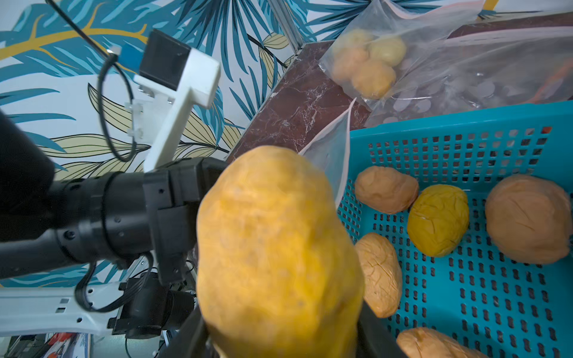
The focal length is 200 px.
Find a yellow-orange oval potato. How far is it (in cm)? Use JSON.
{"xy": [275, 248], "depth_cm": 6.2}
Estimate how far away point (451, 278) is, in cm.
24.6
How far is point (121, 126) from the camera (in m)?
0.504
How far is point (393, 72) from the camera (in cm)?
38.0
